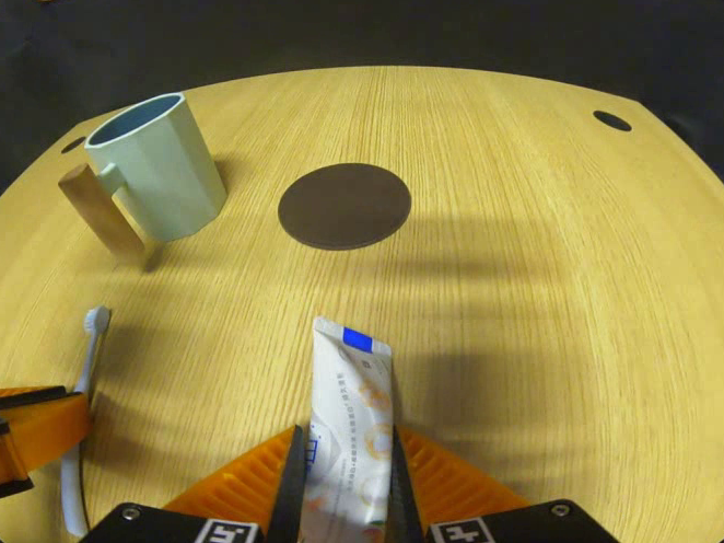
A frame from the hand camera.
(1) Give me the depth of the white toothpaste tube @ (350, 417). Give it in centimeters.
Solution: 12.6 cm
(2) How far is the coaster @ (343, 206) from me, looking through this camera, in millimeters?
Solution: 229 mm
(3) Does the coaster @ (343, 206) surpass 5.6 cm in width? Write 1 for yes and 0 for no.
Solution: 1
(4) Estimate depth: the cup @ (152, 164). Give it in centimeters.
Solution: 17.9 cm
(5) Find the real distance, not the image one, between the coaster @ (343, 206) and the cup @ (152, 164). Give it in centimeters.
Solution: 12.9 cm
